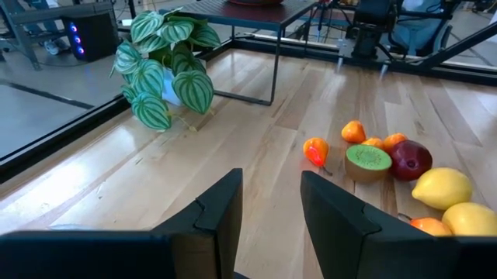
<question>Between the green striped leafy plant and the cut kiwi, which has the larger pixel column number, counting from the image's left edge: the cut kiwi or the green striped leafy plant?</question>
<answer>the cut kiwi</answer>
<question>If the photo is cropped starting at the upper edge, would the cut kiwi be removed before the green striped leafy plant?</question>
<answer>no</answer>
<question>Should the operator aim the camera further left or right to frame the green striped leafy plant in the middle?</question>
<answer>left</answer>
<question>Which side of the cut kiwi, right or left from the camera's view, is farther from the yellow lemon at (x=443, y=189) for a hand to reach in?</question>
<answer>left</answer>
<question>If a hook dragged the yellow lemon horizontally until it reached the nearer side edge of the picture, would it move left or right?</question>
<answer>right</answer>
